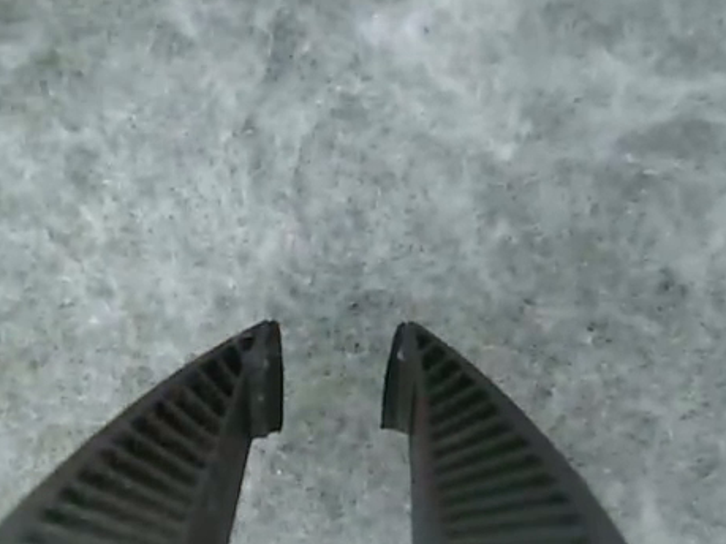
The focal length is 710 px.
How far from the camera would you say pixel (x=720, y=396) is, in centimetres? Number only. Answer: 15.2
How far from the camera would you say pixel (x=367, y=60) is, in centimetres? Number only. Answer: 13.4
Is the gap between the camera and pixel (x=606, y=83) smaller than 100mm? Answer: no
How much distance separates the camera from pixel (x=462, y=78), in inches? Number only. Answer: 5.4
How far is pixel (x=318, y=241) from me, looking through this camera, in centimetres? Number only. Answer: 13.7
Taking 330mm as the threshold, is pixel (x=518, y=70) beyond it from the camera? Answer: no
